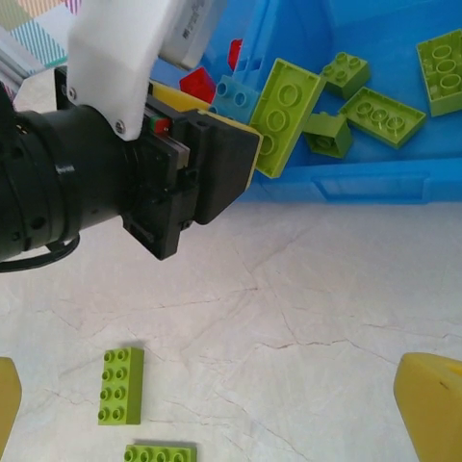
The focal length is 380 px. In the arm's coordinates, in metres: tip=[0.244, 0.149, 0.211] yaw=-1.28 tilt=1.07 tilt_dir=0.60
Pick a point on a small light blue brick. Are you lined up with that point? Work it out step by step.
Small light blue brick: pixel (235, 101)
Where the gripper would land if lowered straight down: (355, 422)
Error right in the image ≈ -0.013 m
Error up in the image ≈ 0.175 m
Image right, in the arm's axes = (cos(yaw), sin(yaw)) = (cos(-1.28), sin(-1.28)) = (0.287, -0.958)
Image up, in the arm's axes = (-sin(yaw), cos(yaw)) = (0.958, 0.287)
Move = error right × image right + error up × image up = -0.013 × (0.287, -0.958) + 0.175 × (0.958, 0.287) = (0.164, 0.063) m
Goal = tip + move = (0.244, 0.149) + (0.164, 0.063) = (0.408, 0.212) m
Length of the move = √(0.164² + 0.063²) = 0.176 m
Lined up (within 0.02 m)? 0.176 ≥ 0.02, so no
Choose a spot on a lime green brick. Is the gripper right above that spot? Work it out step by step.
Lime green brick: pixel (293, 90)
Where the gripper would land if lowered straight down: (355, 422)
Error right in the image ≈ 0.021 m, after correcting for the viewing angle (in raw pixels, the point is left of the landing spot)
Error up in the image ≈ 0.169 m
Image right, in the arm's axes = (cos(yaw), sin(yaw)) = (cos(-1.28), sin(-1.28)) = (0.287, -0.958)
Image up, in the arm's axes = (-sin(yaw), cos(yaw)) = (0.958, 0.287)
Move = error right × image right + error up × image up = 0.021 × (0.287, -0.958) + 0.169 × (0.958, 0.287) = (0.168, 0.028) m
Goal = tip + move = (0.244, 0.149) + (0.168, 0.028) = (0.412, 0.177) m
Length of the move = √(0.168² + 0.028²) = 0.170 m
Lined up (within 0.02 m)? 0.170 ≥ 0.02, so no
